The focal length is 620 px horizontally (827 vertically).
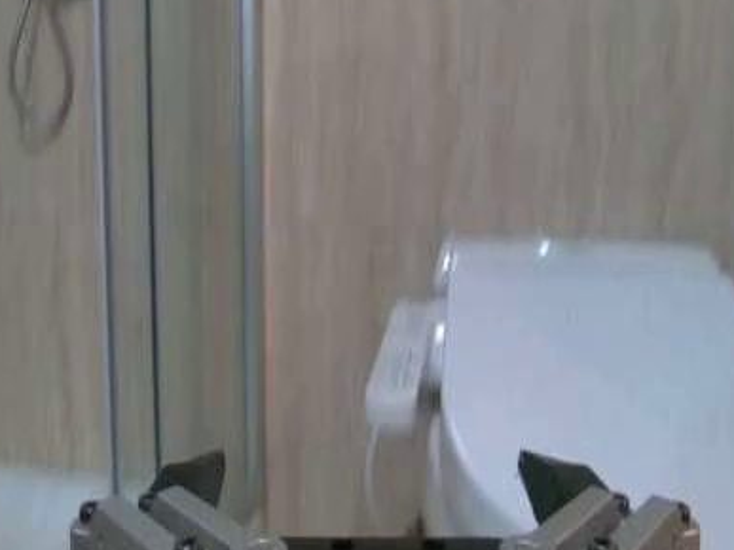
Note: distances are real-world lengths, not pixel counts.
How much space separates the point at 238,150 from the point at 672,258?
800 mm

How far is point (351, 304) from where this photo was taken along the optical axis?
4.091 feet

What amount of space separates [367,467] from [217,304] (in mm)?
402

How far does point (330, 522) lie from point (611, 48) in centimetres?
88.3

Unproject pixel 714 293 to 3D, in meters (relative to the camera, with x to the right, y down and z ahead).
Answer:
(0.450, 0.017, 0.814)

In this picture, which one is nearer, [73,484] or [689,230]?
[689,230]

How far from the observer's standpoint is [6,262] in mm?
1341

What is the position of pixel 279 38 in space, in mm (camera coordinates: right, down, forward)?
(-176, -355, 1218)

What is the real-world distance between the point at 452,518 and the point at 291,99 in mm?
779

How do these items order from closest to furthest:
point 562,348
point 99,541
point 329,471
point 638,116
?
point 99,541 < point 562,348 < point 638,116 < point 329,471

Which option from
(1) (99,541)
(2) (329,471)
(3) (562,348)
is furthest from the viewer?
(2) (329,471)

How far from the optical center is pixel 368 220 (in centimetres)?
122.6

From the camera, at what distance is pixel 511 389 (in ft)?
2.26

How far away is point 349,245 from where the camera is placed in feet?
4.06

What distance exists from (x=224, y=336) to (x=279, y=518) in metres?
0.32

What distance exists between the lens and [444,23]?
117.1 cm

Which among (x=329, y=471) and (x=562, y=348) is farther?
(x=329, y=471)

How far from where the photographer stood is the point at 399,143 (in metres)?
1.20

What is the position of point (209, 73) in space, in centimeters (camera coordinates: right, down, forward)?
(-32.1, -30.8, 123.2)

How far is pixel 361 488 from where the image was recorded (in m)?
1.28

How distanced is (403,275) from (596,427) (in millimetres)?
633

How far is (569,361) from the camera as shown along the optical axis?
2.374 ft
